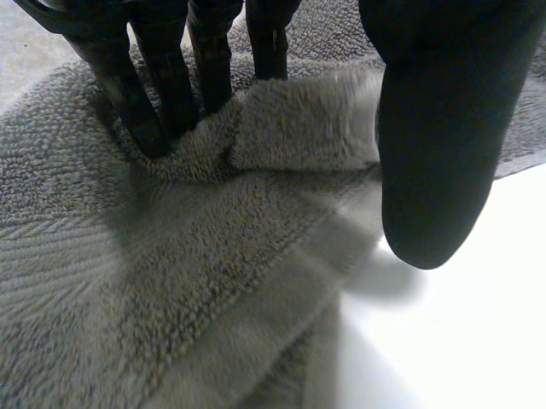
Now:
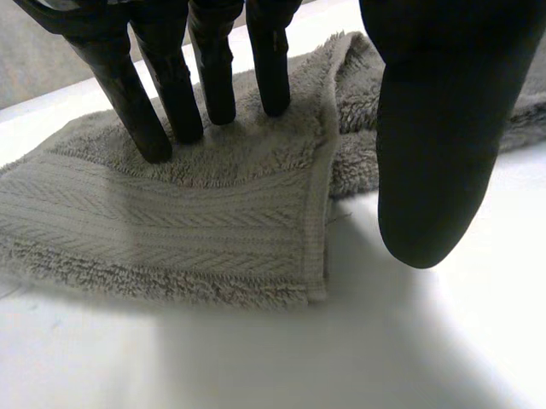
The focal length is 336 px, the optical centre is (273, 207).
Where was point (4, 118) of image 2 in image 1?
out of view
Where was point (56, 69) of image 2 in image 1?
out of view
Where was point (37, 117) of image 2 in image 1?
out of view
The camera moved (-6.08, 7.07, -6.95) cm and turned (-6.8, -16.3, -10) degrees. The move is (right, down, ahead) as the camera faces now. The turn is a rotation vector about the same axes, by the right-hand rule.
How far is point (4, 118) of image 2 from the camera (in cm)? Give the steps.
In image 1: out of view, so can't triangulate
Depth ≈ 52.1 cm
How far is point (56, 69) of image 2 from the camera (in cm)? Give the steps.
In image 1: out of view, so can't triangulate
Depth ≈ 59.5 cm
